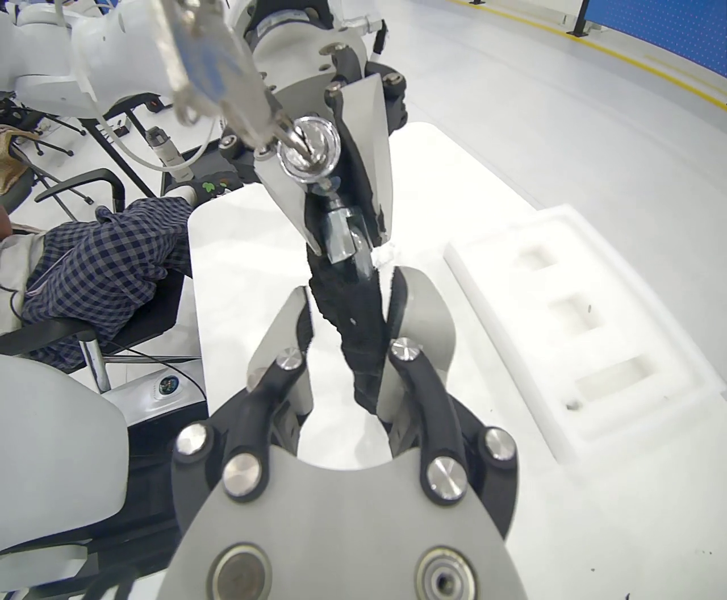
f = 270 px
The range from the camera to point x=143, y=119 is 247.3cm.
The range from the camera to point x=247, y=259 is 49.4cm.
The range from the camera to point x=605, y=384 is 28.2cm.
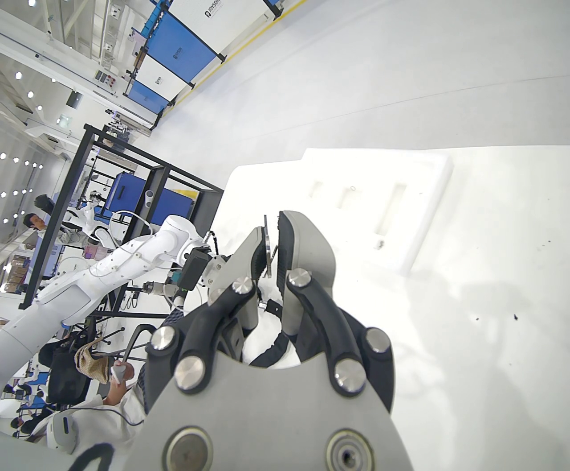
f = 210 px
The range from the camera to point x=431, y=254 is 32.5cm.
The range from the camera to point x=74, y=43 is 383.4cm.
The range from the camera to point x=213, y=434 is 4.6cm.
